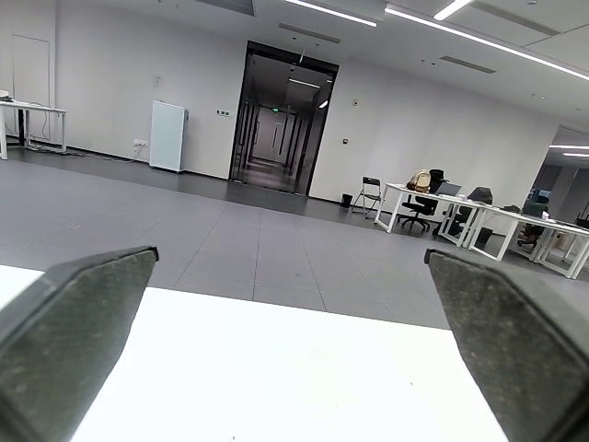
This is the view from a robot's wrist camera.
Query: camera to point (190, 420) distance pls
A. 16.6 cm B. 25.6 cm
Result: B.
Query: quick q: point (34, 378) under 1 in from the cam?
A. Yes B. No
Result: B.
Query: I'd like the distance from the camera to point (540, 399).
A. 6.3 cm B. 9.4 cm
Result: A.
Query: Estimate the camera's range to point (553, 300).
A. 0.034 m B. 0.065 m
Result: B.
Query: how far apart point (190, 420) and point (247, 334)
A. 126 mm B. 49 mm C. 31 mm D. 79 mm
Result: A.
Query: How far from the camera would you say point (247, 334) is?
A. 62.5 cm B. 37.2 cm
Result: B.
